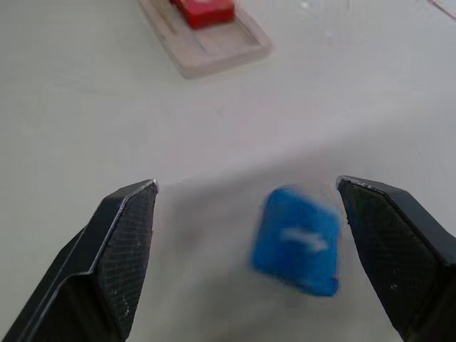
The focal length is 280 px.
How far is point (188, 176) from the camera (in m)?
0.122
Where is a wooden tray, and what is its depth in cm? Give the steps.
Position in the image: (201, 53)
Opposite edges: (159, 39), (268, 39)
Span in pixels = 268 − 159 = 109 px
Actual span ≈ 6.7 cm
Distance = focal length × actual span ÷ span in pixels = 280 × 6.7 ÷ 109 = 17.2 cm
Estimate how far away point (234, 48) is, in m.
0.167
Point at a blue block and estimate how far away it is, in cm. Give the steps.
Position in the image: (295, 246)
Opposite edges: (290, 283), (314, 203)
Span in pixels = √((314 − 290)² + (283 − 203)²) = 84 px
Actual span ≈ 3.1 cm
Distance = focal length × actual span ÷ span in pixels = 280 × 3.1 ÷ 84 = 10.3 cm
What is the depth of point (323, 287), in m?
0.093
